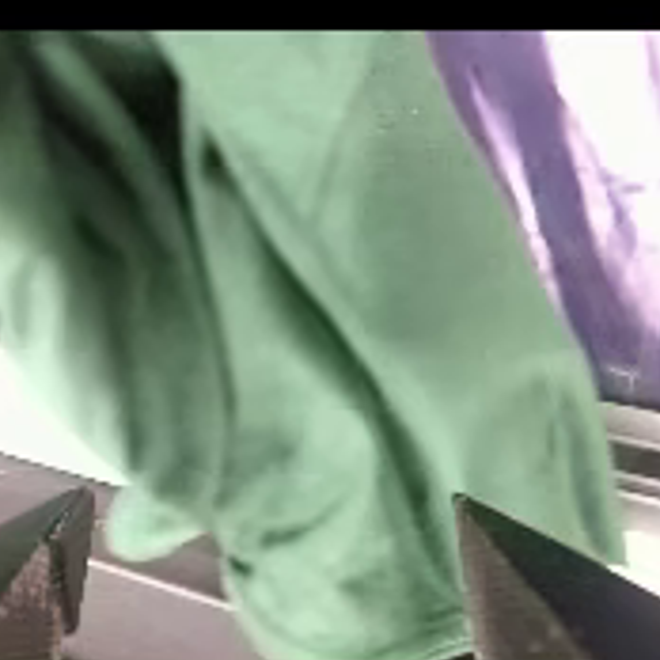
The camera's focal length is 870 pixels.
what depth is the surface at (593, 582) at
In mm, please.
I'd say 127 mm.
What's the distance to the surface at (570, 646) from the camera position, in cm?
I'd say 12 cm.
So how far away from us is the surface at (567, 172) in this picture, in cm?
About 22 cm.
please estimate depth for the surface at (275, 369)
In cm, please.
22 cm.
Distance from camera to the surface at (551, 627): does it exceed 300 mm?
No
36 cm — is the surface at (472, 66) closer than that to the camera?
Yes
